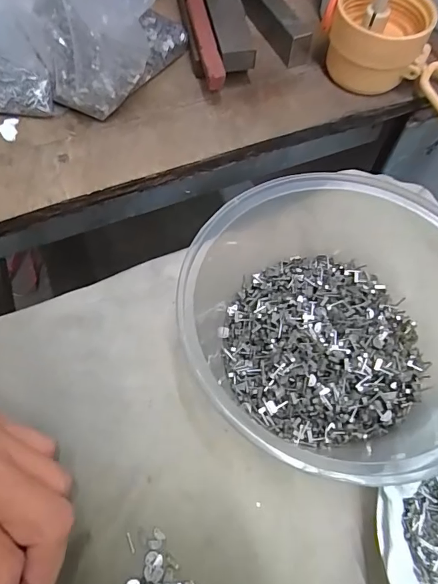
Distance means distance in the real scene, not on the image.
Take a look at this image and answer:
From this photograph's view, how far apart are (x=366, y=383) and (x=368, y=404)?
0.01 metres

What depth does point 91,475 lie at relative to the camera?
0.22 meters

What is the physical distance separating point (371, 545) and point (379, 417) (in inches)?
2.29

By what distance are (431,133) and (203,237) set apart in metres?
0.25

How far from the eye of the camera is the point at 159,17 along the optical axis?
1.023 feet

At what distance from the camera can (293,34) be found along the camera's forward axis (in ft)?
0.97

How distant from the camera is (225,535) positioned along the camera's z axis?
8.31 inches

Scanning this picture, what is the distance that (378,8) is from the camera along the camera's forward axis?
27.8 centimetres

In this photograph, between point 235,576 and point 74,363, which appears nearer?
point 235,576

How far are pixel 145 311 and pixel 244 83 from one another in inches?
7.21

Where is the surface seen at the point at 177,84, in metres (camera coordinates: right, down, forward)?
(-0.031, -0.153, 0.312)

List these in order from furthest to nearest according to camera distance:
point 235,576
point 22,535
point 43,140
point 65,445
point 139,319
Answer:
point 43,140 > point 139,319 > point 65,445 > point 235,576 > point 22,535

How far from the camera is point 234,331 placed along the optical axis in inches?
9.79

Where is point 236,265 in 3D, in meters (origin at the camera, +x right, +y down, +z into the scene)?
(0.012, -0.019, 0.298)

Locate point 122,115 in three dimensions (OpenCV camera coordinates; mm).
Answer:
(-68, -124, 295)

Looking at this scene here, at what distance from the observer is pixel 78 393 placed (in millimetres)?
239

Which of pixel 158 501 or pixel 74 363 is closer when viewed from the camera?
pixel 158 501

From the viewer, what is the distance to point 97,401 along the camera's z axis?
0.777 feet

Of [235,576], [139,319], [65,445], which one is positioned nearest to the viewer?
[235,576]

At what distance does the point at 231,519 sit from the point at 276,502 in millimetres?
23

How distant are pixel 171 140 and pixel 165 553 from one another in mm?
240

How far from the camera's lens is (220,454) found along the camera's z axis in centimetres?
22.4
